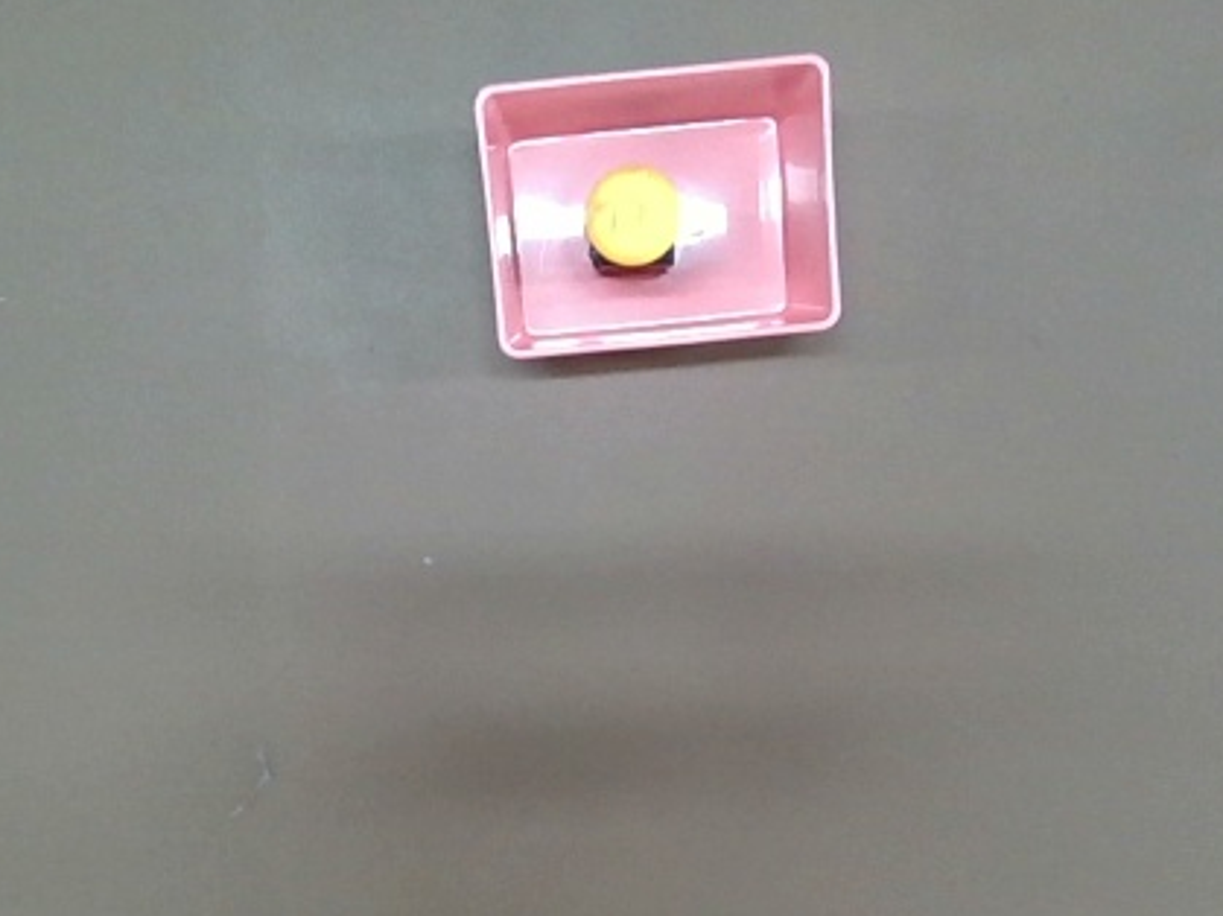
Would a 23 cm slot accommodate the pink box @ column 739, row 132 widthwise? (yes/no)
yes
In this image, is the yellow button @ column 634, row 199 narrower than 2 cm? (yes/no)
no
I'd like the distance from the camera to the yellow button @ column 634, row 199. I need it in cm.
It's roughly 45.7 cm from the lens.
